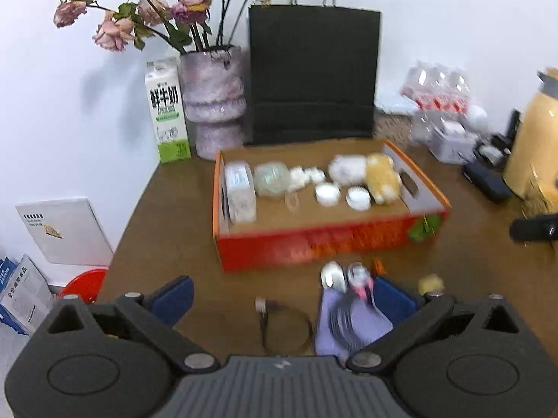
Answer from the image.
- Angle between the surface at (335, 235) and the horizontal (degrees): 87
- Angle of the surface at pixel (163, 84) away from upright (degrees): 5
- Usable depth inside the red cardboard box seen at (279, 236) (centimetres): 6.8
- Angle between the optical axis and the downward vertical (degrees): 52
